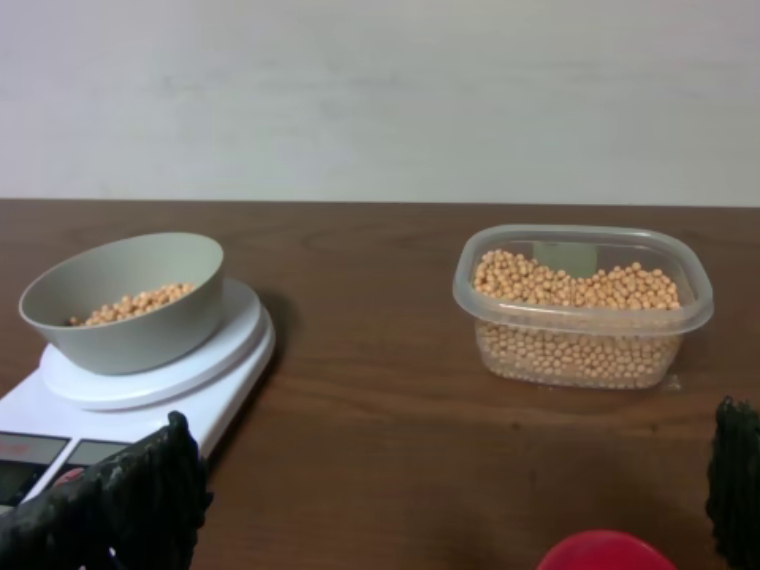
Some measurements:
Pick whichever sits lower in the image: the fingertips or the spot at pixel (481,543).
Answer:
the spot at pixel (481,543)
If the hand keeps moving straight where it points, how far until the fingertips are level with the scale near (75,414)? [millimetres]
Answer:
179
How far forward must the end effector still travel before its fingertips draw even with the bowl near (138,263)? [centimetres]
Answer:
27.5
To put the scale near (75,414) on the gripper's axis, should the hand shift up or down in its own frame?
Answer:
down
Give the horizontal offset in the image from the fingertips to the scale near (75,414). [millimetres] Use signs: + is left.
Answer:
230
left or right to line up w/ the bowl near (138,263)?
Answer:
left
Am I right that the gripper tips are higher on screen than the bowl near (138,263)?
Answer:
no
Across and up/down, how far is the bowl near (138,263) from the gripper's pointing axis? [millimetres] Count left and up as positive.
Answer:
228, -73
